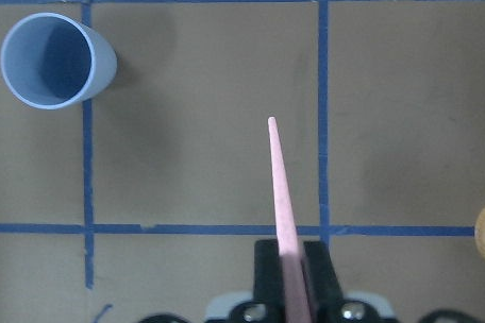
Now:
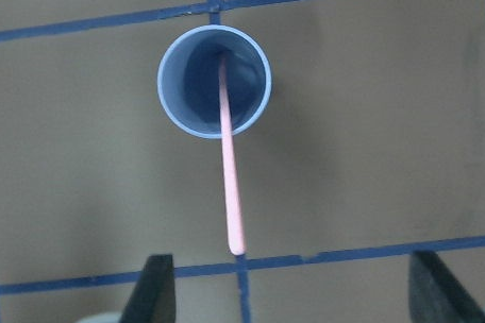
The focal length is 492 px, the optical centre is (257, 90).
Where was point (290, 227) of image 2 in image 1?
[133, 200]
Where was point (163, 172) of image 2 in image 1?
[28, 140]
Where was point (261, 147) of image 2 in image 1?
[114, 127]
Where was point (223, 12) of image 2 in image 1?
[94, 4]
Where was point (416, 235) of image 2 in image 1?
[239, 218]
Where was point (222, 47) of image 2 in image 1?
hidden
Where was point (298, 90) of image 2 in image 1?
[151, 82]
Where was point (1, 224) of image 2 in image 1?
out of view
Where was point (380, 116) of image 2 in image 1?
[219, 112]
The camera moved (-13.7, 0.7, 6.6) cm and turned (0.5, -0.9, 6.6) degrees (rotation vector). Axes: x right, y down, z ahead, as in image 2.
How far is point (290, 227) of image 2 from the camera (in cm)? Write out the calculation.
Same point in image 1: (133, 200)
Lens distortion: small
Without the rotation = (133, 200) rotated by (-0.5, 0.9, -6.6) degrees = (155, 217)
Parallax in x = 155 - 290 = -135 px
Pixels from centre = 155 - 257 = -102 px
Depth = (focal length × move right - pixels from centre × move ahead) / parallax = (492 × (-13.7) - (-102) × 6.6) / (-135) = (-6740.4 - (-673.2)) / (-135) = -6067.2 / (-135) = 44.9 cm
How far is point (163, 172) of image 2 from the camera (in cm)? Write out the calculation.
Same point in image 1: (28, 140)
Lens distortion: small
Without the rotation = (28, 140) rotated by (-0.5, 0.9, -6.6) degrees = (45, 169)
Parallax in x = 45 - 163 = -118 px
Pixels from centre = 45 - 257 = -212 px
Depth = (focal length × move right - pixels from centre × move ahead) / parallax = (492 × (-13.7) - (-212) × 6.6) / (-118) = (-6740.4 - (-1399.2)) / (-118) = -5341.2 / (-118) = 45.3 cm
